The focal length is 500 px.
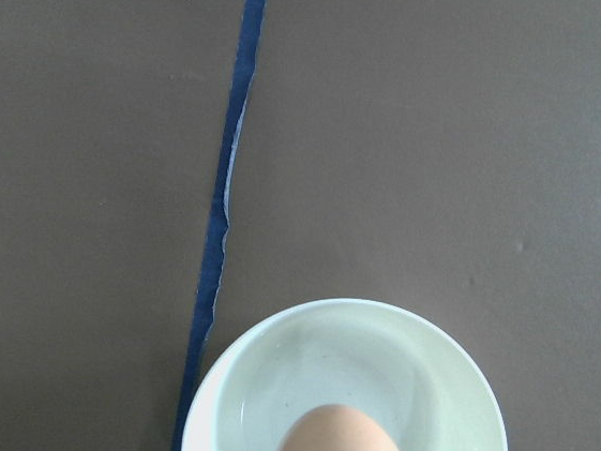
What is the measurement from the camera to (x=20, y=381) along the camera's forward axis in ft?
0.74

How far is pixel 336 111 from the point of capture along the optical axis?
23.6 centimetres

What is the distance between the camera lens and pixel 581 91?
0.780 feet

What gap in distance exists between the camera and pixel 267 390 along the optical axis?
0.732ft

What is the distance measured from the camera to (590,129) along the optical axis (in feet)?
0.78

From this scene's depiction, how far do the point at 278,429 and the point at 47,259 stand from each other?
131 mm

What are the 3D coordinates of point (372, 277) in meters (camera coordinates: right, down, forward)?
(0.034, 0.025, 0.232)

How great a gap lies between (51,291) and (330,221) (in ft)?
0.43

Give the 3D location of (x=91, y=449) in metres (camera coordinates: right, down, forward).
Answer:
(-0.095, 0.102, 0.224)

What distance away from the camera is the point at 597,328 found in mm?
231

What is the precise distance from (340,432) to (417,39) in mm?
179

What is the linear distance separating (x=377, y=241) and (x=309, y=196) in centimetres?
3.8

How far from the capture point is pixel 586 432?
228 millimetres

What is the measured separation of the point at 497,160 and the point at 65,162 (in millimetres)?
202

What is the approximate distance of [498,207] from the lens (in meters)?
0.23

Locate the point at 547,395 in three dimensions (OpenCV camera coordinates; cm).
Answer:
(11.6, 8.0, 22.9)

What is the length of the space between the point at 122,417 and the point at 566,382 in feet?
0.68

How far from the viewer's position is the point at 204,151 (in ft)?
0.77
